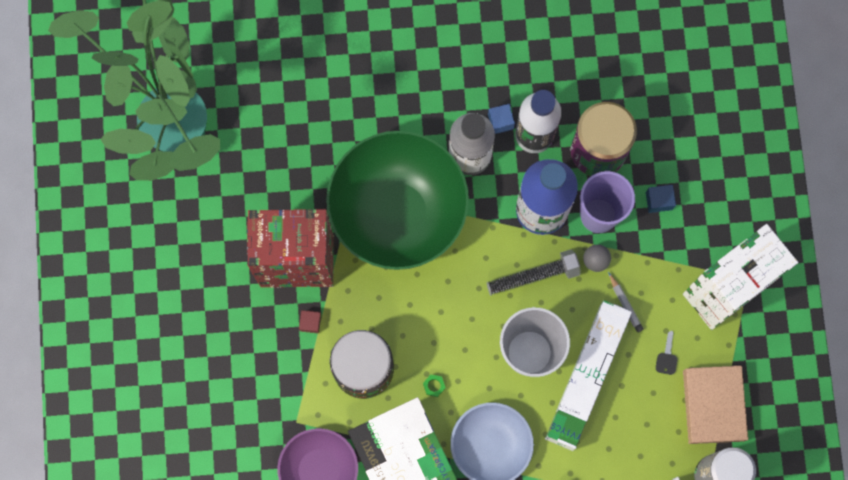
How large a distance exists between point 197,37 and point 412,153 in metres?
0.34

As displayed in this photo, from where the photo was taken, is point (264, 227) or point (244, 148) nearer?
point (264, 227)

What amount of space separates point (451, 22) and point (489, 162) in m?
0.20

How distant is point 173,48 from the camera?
187.4 centimetres

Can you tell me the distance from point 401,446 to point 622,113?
0.50 meters

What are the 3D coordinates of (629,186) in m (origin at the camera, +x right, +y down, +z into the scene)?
(0.256, -0.067, 2.039)

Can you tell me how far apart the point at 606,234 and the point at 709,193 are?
0.15 metres

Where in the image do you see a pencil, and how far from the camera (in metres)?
(626,304), 2.108 metres

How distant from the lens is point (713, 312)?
6.702 ft

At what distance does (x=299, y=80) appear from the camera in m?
2.18

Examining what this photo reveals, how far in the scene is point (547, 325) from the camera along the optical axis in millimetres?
2054

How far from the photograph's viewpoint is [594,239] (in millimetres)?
2135

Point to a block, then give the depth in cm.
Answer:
(660,198), 211.4 cm

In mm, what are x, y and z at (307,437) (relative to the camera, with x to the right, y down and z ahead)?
(-147, 249, 2065)

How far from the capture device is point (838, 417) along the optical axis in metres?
2.93

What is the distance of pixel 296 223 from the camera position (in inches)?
77.53

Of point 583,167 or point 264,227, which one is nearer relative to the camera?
point 264,227

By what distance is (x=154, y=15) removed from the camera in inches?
71.57

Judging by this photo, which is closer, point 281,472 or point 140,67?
point 281,472
